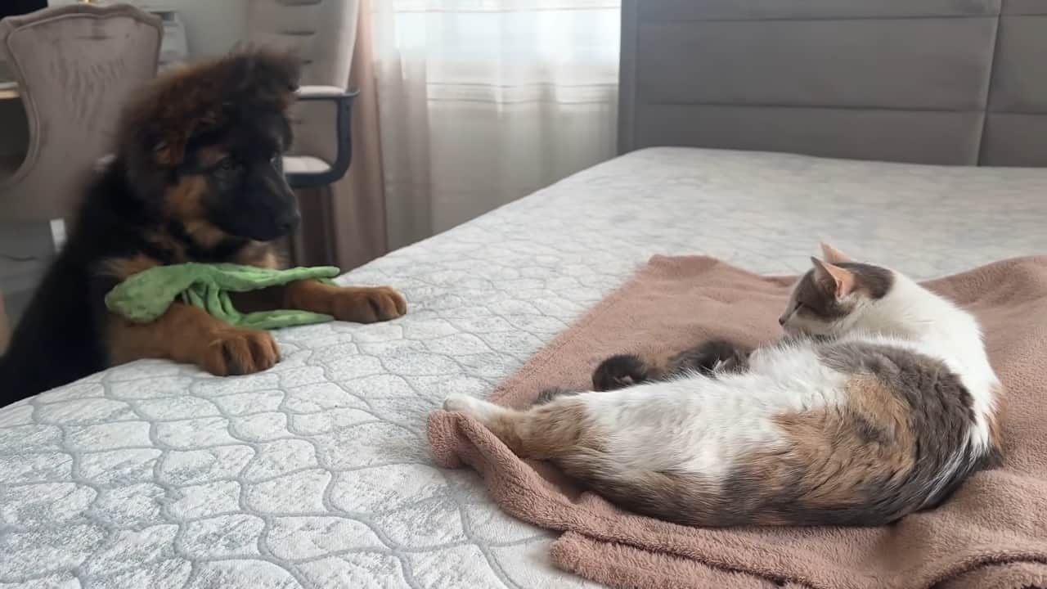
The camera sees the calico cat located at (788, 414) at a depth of 92.6 cm.
